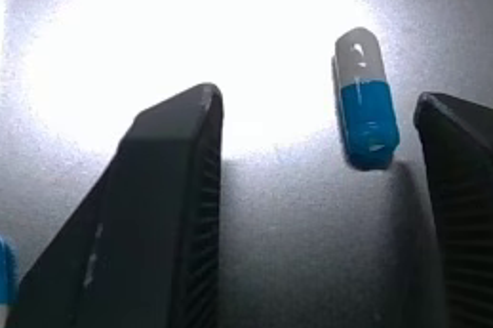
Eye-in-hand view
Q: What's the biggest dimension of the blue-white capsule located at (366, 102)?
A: Approximately 23 millimeters
